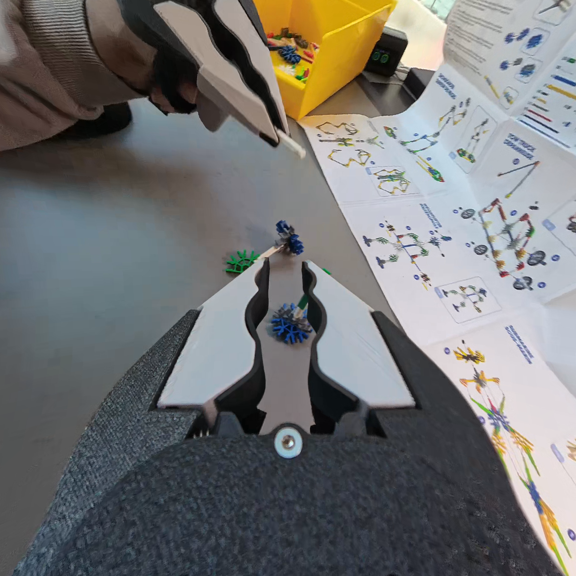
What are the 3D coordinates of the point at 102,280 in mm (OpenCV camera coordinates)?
(-157, -6, 205)

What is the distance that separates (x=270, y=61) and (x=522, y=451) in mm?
376

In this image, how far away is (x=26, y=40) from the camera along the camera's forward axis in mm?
191

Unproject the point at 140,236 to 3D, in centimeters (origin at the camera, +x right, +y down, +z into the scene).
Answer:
(-14.1, -4.9, 23.0)

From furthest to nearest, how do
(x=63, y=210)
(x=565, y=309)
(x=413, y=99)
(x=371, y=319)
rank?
(x=413, y=99)
(x=565, y=309)
(x=63, y=210)
(x=371, y=319)

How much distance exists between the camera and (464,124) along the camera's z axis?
339mm

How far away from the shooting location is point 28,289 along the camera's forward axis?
0.624 ft

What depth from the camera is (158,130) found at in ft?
0.991

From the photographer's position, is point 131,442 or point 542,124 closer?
point 131,442

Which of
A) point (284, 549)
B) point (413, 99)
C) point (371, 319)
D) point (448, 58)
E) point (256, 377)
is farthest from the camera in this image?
point (413, 99)

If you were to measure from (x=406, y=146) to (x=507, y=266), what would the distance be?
23.7 cm

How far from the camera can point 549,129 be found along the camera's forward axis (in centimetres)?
24.9

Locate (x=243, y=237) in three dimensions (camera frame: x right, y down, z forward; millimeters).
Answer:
(-47, -53, 254)

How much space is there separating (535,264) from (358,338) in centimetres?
32.2

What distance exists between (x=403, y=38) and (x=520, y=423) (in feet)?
2.121

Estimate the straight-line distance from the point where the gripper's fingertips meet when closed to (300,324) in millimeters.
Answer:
72

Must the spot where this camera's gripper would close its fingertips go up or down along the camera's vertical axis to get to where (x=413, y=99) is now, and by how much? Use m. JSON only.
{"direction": "up", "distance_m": 0.369}

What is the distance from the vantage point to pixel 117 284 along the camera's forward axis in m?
0.206

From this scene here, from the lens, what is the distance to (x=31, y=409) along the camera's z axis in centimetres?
15.7

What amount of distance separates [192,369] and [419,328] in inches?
9.34

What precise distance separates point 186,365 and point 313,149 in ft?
1.177

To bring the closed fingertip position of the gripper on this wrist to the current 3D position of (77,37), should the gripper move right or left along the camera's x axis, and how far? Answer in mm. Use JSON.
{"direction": "left", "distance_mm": 162}

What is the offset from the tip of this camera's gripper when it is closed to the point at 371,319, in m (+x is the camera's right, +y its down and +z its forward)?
(0.032, 0.026, -0.061)

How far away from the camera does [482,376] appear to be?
0.233 meters

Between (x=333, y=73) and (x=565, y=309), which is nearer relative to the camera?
(x=565, y=309)

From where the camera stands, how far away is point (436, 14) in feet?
11.793

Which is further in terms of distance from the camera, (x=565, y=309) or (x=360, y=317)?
(x=565, y=309)
